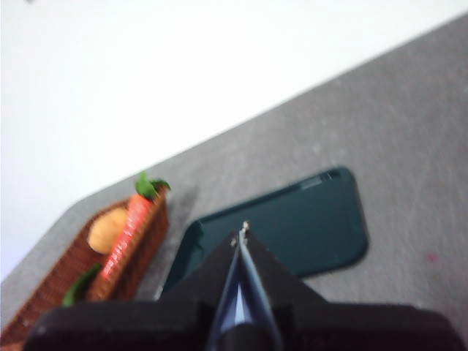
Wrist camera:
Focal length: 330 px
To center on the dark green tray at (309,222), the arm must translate right.
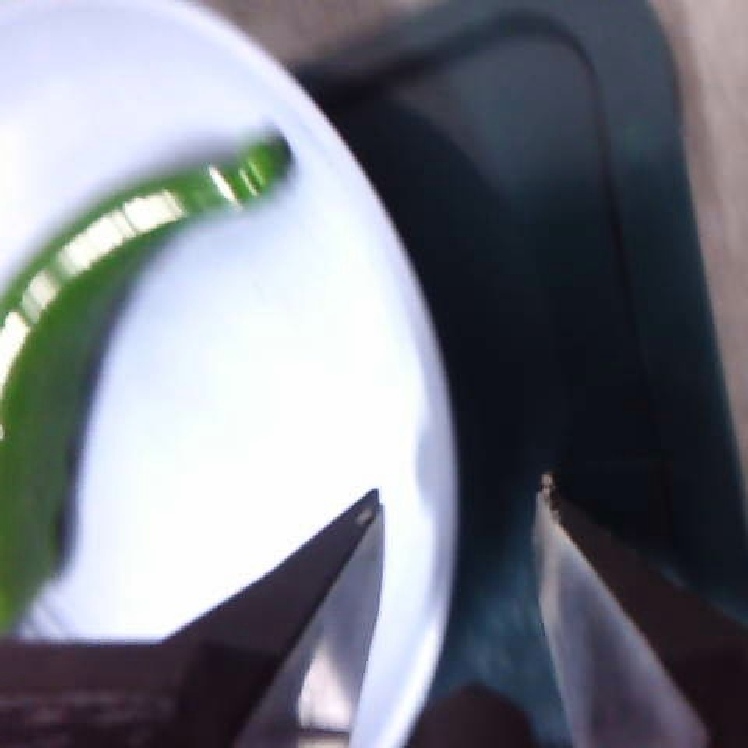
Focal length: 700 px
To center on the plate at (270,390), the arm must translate left.
